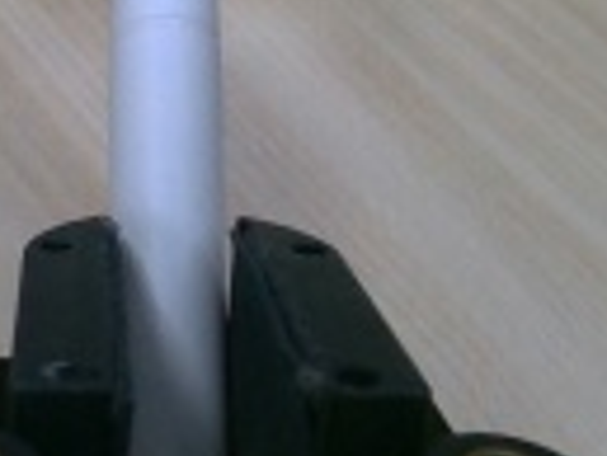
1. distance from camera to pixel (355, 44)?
Roughly 17.6 cm.
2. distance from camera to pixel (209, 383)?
Roughly 9.3 cm.
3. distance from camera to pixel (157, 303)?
Roughly 9.2 cm.
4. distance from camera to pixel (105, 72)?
Roughly 16.3 cm.
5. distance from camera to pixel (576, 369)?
Roughly 15.8 cm.
